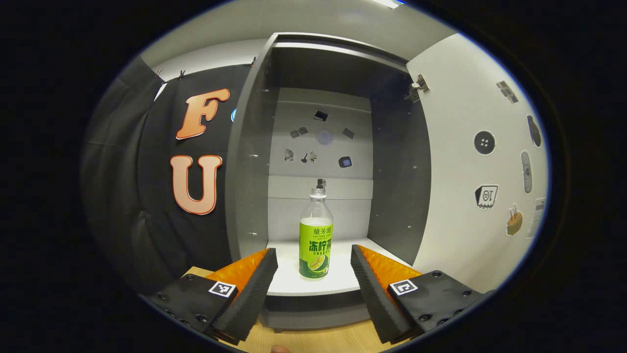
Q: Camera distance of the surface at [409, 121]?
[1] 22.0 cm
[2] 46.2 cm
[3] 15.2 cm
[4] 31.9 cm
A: 4
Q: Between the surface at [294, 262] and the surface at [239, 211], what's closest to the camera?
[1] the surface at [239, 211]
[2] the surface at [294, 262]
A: 1
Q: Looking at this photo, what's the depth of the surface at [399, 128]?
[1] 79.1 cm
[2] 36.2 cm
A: 2
